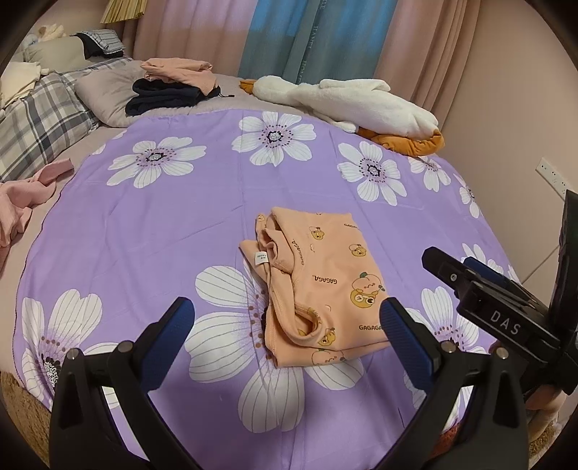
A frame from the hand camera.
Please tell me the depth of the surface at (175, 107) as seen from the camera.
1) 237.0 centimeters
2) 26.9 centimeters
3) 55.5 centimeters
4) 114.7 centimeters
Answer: 3
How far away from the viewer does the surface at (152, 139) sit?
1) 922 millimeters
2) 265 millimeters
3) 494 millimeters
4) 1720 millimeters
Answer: 3
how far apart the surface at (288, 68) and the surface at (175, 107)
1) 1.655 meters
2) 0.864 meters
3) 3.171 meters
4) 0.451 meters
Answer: 2
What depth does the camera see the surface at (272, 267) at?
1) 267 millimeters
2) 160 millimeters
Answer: 1
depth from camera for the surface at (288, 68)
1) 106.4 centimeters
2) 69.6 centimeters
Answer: 1
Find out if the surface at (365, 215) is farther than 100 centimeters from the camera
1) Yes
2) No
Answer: 2
